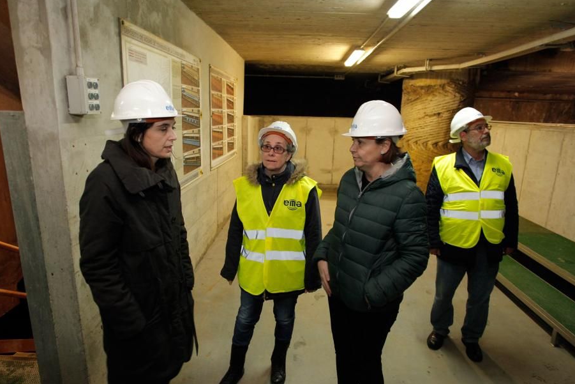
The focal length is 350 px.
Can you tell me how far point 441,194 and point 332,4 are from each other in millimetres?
1862

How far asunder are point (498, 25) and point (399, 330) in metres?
3.06

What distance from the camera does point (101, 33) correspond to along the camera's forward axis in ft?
5.98

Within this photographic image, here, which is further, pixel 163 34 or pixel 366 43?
pixel 366 43

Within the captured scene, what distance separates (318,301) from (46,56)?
2.71 metres

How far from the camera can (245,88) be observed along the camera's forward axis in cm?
985

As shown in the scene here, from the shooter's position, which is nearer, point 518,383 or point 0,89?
point 518,383

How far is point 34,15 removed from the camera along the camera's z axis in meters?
1.45

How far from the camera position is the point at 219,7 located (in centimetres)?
320

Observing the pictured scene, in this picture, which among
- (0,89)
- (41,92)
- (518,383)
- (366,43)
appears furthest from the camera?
(366,43)

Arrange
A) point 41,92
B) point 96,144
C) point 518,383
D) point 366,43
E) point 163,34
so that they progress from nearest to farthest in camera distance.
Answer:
point 41,92, point 96,144, point 518,383, point 163,34, point 366,43

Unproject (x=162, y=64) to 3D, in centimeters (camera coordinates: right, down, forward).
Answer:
(-91, -93, 256)

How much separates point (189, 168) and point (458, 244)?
2325mm

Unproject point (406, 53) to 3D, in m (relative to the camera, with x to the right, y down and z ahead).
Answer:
(1.74, -2.01, 5.13)

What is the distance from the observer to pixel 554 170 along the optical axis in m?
3.47

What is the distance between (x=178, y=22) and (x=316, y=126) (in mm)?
5241

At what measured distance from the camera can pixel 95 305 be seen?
73.0 inches

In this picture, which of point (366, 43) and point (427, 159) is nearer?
point (366, 43)

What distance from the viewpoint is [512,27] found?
3.51 m

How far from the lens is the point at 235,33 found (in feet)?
14.1

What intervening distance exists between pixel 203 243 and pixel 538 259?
341 cm

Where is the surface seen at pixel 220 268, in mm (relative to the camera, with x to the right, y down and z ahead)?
(-734, 841, 3806)

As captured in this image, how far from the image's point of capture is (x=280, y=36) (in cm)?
439
